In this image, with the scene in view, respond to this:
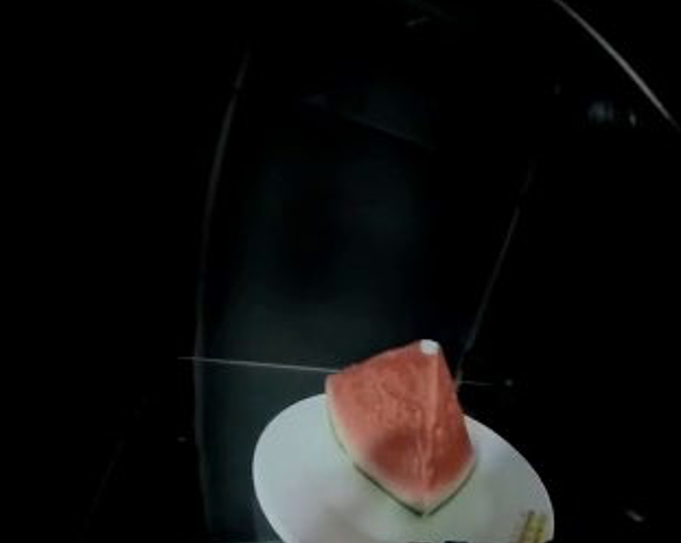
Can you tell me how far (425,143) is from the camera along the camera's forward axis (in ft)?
1.015

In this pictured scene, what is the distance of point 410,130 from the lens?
30.5cm

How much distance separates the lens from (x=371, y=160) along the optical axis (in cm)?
30.6

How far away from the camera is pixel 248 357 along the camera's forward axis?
314mm
